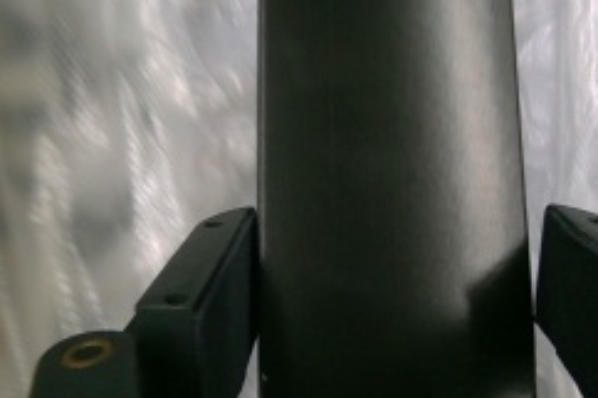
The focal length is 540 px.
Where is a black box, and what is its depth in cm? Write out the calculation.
Location: (389, 218)
Edges: (258, 208), (522, 206)
Size in the image = sqrt((522 - 258)^2 + (208 - 206)^2) = 264 px
True size ≈ 4.5 cm
Depth = focal length * true size / size in the image = 540 * 4.5 / 264 = 9.2 cm
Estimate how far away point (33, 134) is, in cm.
12.7
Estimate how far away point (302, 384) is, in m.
0.084
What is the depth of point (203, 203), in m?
0.144
